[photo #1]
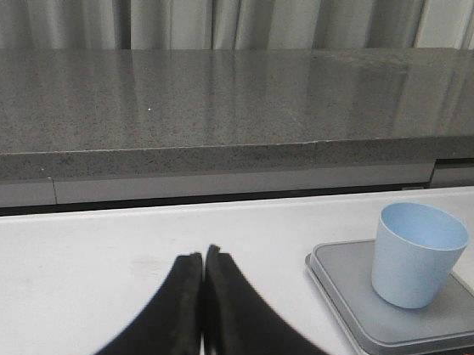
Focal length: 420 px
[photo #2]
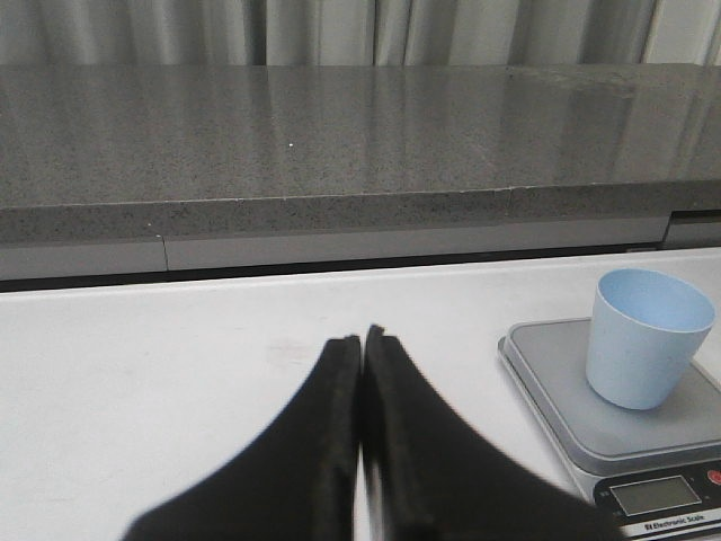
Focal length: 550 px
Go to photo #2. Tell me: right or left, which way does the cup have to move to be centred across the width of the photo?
Left.

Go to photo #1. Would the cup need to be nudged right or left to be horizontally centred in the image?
Left.

